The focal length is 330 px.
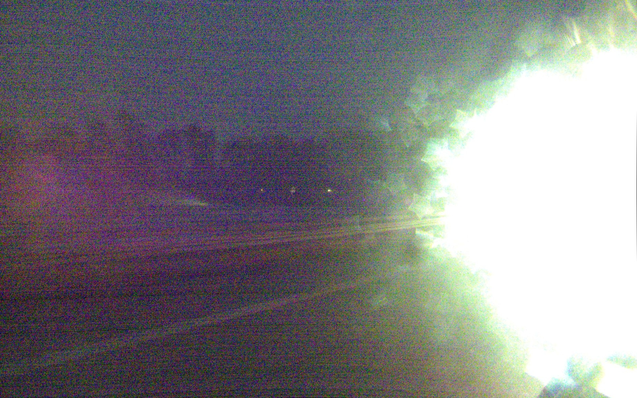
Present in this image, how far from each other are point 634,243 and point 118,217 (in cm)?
5393

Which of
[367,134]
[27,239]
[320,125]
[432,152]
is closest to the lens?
[320,125]

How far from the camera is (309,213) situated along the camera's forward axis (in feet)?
227

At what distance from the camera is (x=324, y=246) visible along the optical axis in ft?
30.6

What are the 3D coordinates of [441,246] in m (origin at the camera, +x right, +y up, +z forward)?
(4.07, -1.57, 10.54)

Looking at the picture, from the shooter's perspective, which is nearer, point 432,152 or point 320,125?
point 320,125

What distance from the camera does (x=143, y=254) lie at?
6.68m

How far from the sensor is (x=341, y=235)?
35.6 ft

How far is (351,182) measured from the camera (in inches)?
814

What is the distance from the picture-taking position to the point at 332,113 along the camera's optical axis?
2.28 metres

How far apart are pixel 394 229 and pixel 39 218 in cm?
5045

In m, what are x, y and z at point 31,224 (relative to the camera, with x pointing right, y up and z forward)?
(-31.25, -3.12, 36.40)

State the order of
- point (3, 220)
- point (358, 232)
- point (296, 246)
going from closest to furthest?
point (296, 246) → point (358, 232) → point (3, 220)

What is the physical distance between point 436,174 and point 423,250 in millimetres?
18894

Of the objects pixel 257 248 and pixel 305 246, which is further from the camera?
pixel 305 246

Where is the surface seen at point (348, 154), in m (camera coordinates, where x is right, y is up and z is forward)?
(2.09, 2.42, 20.27)

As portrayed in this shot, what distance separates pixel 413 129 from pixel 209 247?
45.7 meters

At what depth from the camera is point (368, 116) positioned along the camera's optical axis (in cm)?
244

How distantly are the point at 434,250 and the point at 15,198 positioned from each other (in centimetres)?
10246

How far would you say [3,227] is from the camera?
33627 mm

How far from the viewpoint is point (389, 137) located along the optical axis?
21.0 metres

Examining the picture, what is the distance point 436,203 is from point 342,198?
11.3 meters

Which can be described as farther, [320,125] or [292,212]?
[292,212]
